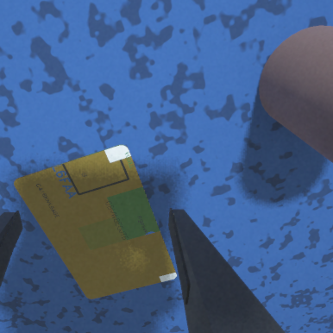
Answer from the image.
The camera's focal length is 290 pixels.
Distance from the jaw tips to the card along the approach axis?

around 3.6 cm

